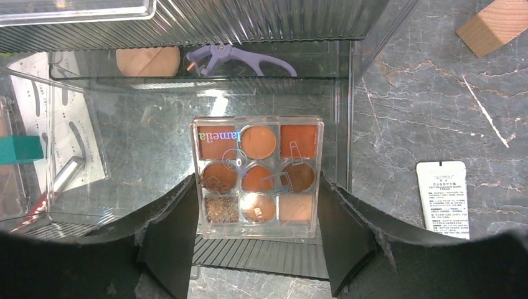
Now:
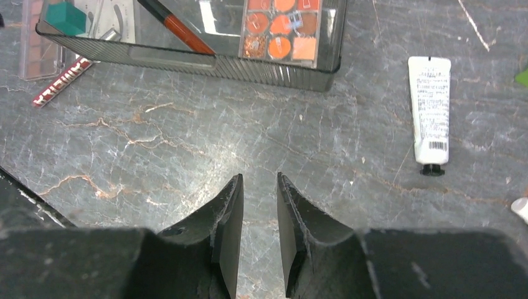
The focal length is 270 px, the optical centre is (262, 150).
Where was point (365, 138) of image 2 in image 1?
hidden
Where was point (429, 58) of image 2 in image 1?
[440, 163]
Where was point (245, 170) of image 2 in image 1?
out of view
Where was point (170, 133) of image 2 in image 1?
hidden
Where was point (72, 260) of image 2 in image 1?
on the gripper
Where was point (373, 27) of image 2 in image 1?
[371, 127]
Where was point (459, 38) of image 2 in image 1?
[473, 134]
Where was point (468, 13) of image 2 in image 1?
[480, 102]
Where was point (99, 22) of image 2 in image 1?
[55, 142]
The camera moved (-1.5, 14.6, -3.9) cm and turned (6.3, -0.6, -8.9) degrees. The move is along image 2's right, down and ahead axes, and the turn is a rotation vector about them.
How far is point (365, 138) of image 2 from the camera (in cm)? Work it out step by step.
Match in image 1: hidden, so can't triangulate
Depth by eye ≈ 25.8 cm
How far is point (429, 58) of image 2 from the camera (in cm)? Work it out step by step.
Match in image 1: (440, 163)
Lens distortion: small
Corrected for the turn = (440, 163) rotated by (-6.3, 0.6, 8.9) degrees = (441, 222)
Shift in y = 222 − 58 = 164 px
Pixels from centre = 222 − 150 = 72 px
Depth = (focal length × move down − pixels from centre × move ahead) ÷ shift = (270 × 14.6 − 72 × (-3.9)) ÷ 164 = (3942 − (-280.8)) ÷ 164 = 4222.8 ÷ 164 = 25.7 cm
